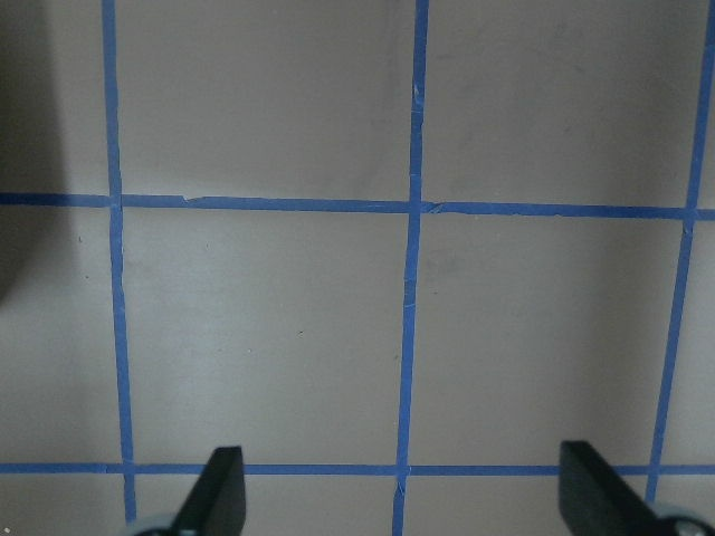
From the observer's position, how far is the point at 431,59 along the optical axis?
422 mm

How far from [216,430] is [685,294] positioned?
0.441 m

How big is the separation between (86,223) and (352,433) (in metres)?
0.293

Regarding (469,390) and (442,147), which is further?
(469,390)

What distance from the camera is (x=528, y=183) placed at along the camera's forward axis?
44.3cm

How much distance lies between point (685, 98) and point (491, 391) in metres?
0.302

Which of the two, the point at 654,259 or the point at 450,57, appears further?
the point at 654,259

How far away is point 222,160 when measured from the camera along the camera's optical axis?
0.427 metres

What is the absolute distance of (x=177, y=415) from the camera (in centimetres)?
46.3

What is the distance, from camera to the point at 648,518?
108mm

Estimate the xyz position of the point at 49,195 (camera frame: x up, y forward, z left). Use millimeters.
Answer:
(61, 425, 254)

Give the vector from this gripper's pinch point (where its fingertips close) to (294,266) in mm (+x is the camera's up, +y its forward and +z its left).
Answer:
(61, 285, 68)

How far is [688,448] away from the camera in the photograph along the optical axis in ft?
1.616

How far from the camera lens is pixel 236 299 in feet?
1.470

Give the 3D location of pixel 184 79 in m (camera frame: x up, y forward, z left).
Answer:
(0.152, 0.415, 0.139)

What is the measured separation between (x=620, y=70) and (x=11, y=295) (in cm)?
54.5

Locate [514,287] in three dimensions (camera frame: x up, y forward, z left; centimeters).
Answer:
(-1.6, 45.8, -13.7)

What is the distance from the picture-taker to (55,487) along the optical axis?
18.48 inches

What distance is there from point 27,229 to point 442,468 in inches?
16.52

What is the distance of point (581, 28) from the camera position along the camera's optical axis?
1.389 feet

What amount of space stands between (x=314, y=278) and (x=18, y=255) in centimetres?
24.8

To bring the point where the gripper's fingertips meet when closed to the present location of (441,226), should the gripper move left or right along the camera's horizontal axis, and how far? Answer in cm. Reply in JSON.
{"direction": "right", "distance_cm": 5.9}

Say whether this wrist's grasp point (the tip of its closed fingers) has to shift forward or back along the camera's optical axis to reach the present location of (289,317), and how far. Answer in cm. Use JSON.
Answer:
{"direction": "forward", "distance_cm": 29.3}

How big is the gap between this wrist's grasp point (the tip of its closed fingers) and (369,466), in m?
0.343
